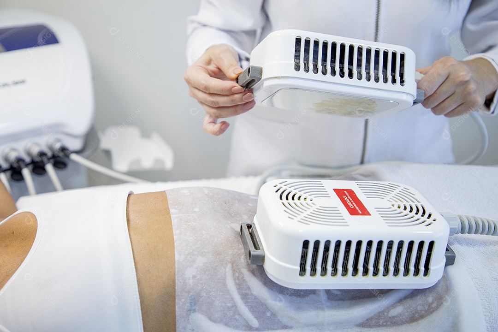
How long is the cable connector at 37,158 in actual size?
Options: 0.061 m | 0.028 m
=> 0.061 m
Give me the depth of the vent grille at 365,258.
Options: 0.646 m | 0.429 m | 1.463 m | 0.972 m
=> 0.646 m
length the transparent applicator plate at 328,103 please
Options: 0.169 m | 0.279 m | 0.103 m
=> 0.169 m
